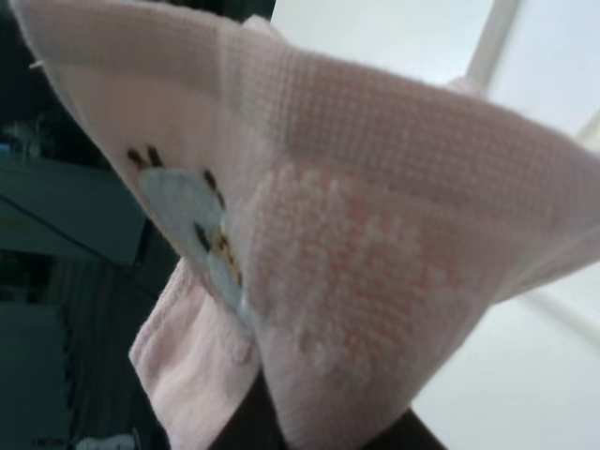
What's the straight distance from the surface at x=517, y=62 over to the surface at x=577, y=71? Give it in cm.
3.7 centimetres.
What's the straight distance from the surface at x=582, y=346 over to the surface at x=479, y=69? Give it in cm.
16.4 centimetres.
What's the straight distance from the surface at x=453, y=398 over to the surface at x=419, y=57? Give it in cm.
21.8 centimetres.
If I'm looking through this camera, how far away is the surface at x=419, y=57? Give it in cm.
38.1 centimetres.
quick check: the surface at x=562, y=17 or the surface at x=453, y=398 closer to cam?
The surface at x=562, y=17.
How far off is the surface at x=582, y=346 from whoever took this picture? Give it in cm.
27.7 centimetres.
